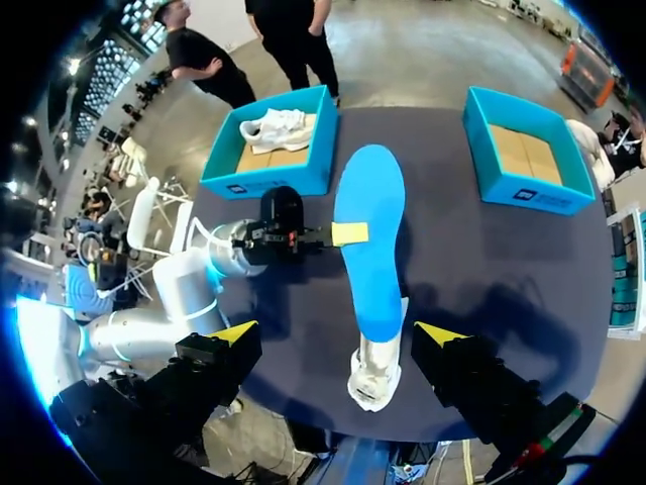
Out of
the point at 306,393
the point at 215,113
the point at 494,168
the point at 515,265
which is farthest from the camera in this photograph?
the point at 215,113

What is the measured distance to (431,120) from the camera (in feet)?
1.698

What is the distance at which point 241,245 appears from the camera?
0.273 m

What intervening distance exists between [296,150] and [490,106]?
0.622 m

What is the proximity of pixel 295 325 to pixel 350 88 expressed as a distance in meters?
2.049

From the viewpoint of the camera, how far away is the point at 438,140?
0.500 m

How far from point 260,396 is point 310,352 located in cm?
24.1

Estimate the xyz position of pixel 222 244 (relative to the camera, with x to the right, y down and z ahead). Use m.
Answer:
(-0.180, -0.007, 0.299)

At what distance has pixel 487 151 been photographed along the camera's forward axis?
1.183ft

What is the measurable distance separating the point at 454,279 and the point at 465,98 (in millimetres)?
1895

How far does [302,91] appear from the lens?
1.604ft

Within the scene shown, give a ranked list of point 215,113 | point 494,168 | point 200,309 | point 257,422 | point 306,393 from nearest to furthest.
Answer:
point 200,309 < point 494,168 < point 306,393 < point 257,422 < point 215,113

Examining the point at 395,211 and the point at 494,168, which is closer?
the point at 395,211

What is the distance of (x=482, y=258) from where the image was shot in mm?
417

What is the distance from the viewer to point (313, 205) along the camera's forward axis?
1.825ft

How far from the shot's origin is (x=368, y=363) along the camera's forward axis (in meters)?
0.349

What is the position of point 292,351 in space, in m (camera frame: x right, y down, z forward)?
(-0.116, 0.263, 0.493)

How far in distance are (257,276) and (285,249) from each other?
34.0 centimetres

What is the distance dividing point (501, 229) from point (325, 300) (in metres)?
0.476

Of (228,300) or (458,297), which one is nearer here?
(458,297)

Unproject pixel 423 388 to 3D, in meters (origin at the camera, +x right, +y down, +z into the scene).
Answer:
(0.203, 0.330, 0.392)

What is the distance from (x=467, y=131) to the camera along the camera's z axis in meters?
0.468

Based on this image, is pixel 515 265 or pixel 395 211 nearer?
pixel 395 211
